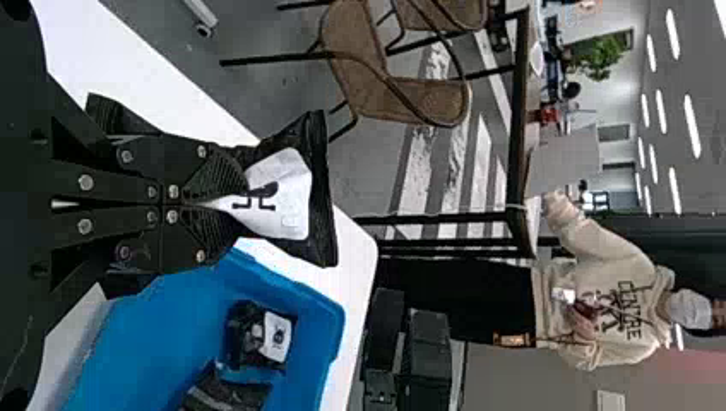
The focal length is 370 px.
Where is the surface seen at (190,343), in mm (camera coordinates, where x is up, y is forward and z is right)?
(-166, 437, -205)

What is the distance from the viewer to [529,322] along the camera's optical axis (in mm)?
1579

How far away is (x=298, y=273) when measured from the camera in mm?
598

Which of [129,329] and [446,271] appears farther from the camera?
[446,271]

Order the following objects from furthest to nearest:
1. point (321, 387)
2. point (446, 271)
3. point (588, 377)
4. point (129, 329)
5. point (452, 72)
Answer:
point (452, 72) → point (588, 377) → point (446, 271) → point (321, 387) → point (129, 329)

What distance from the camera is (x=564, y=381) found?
1.996 meters

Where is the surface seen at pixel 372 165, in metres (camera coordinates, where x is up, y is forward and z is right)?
(0.241, 2.307, 0.055)

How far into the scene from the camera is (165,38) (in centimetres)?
121.7

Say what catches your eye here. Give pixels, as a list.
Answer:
- packet (321,187)

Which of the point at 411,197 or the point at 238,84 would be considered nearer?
the point at 238,84

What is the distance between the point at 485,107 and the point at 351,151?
3395mm

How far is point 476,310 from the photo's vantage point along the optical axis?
1.623 meters

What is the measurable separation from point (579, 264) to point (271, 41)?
1665 mm

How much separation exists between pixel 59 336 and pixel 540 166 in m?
1.394

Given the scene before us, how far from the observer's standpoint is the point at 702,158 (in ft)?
18.187

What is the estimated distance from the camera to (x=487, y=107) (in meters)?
4.969

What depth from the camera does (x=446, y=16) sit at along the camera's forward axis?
167.5cm

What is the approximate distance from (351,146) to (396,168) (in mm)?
551
